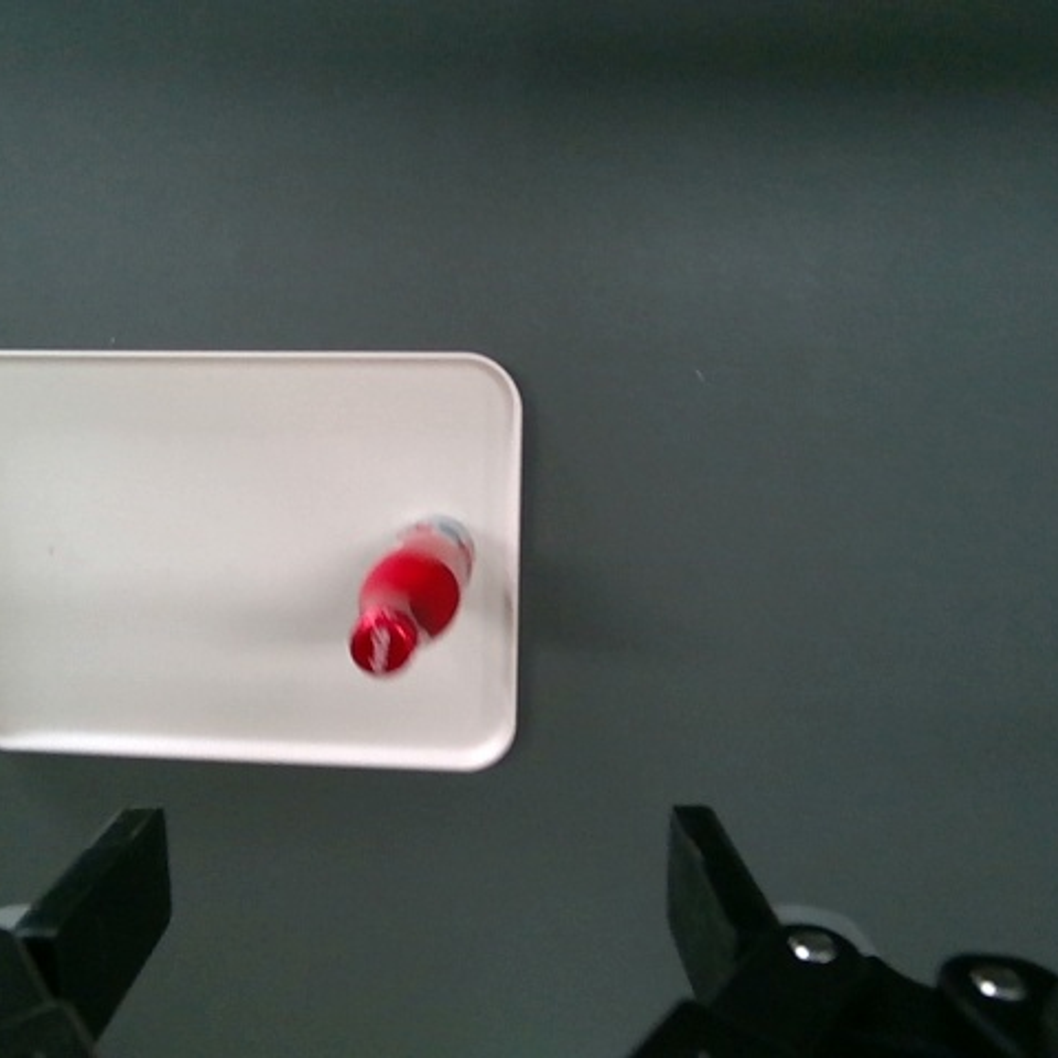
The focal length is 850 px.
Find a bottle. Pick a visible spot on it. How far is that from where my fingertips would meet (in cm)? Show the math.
Where the fingertips would meet: pixel (408, 822), depth: about 15.5 cm
Bottle: pixel (411, 596), depth: about 40.1 cm
Forward = object depth - fingertip depth = 40.1 - 15.5 = 24.6 cm
Right of the fingertips: about -1.4 cm
Down from the fingertips: about -2.2 cm
Total distance = sqrt(forward^2 + right^2 + down^2) = sqrt(24.6^2 + (-1.4)^2 + (-2.2)^2) = 24.7 cm
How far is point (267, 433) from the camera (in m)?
0.535
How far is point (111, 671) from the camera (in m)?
0.570
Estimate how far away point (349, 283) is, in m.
0.517
